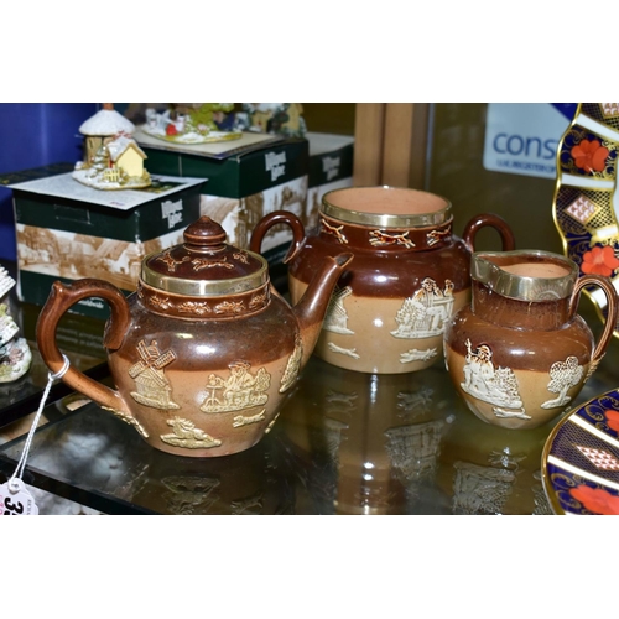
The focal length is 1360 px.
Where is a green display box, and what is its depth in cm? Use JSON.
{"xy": [95, 233], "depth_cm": 100.4}
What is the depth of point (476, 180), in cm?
118.0
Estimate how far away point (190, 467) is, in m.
0.861
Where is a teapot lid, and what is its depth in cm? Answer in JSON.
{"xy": [204, 264], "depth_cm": 82.3}
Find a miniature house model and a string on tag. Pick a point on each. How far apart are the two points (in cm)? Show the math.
Miniature house model: at (110, 154), depth ~ 100.7 cm
String on tag: at (35, 425), depth ~ 84.6 cm
Offset in the image plane ~ 18.9 cm
Depth offset = 100.7 - 84.6 = 16.1 cm
Straight-line distance = sqrt(offset in the image plane**2 + depth offset**2) = sqrt(18.9**2 + 16.1**2) = 24.8 cm
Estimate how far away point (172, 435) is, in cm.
84.1
